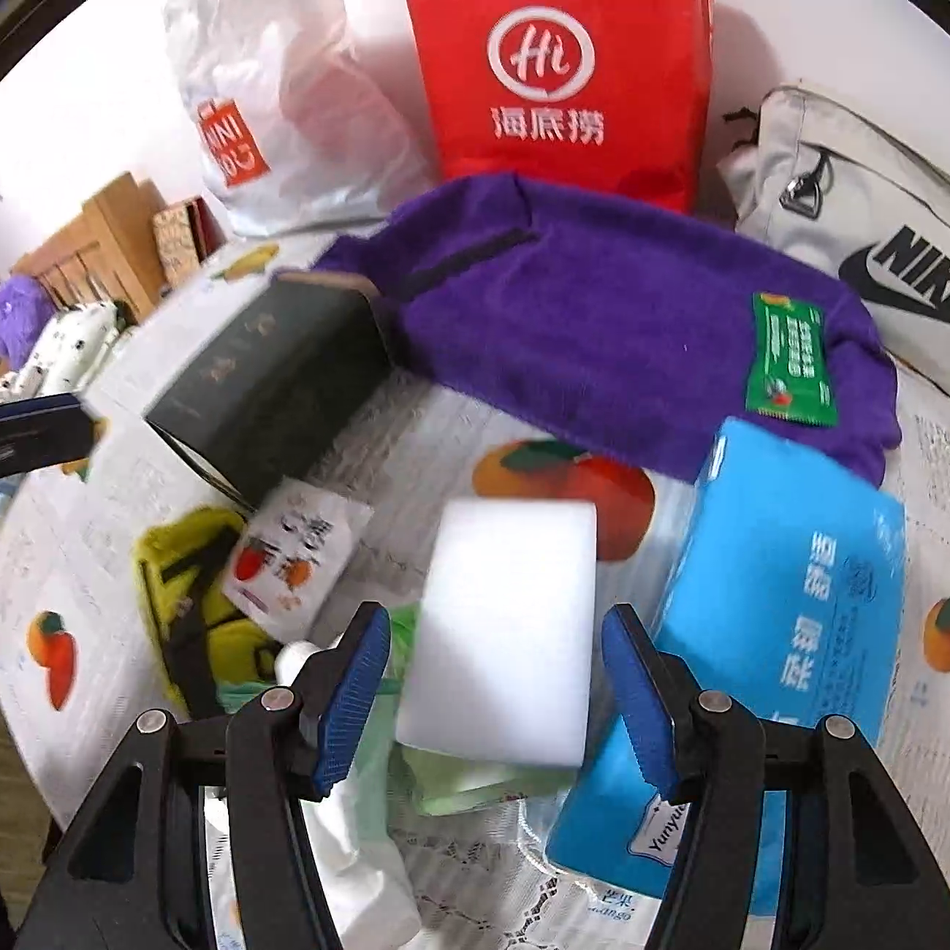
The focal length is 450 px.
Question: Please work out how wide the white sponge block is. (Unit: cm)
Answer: The white sponge block: about 4.6 cm.

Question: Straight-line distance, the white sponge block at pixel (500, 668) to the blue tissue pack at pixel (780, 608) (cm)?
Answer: About 8.1 cm, straight-line.

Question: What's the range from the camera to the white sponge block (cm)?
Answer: It's 10.7 cm away.

